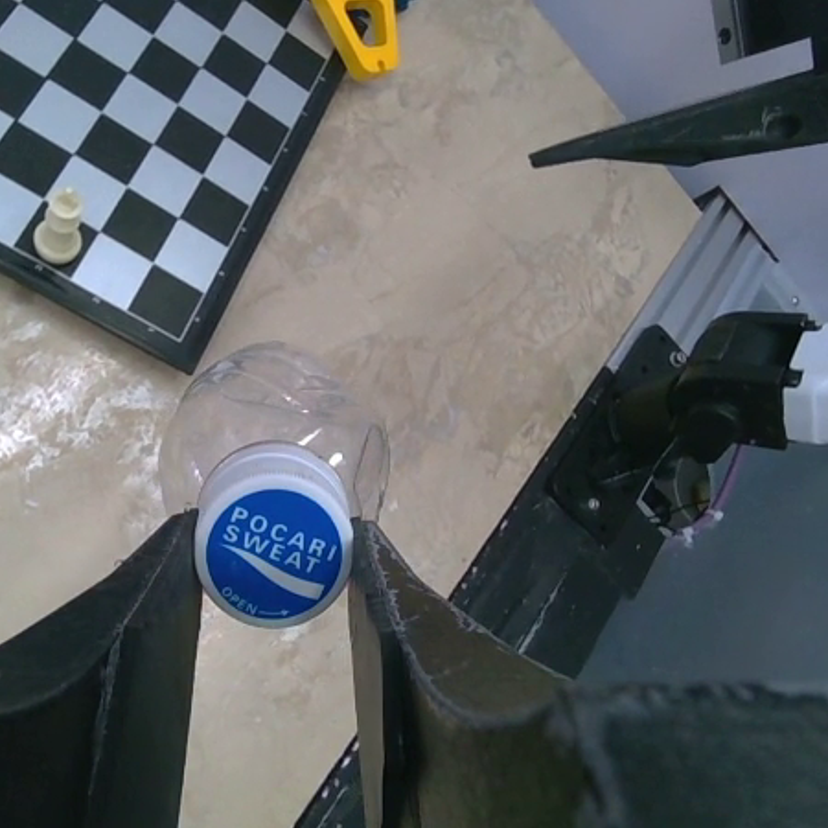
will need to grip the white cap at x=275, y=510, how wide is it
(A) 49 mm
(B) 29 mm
B
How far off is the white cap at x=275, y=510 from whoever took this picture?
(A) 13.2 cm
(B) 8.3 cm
A
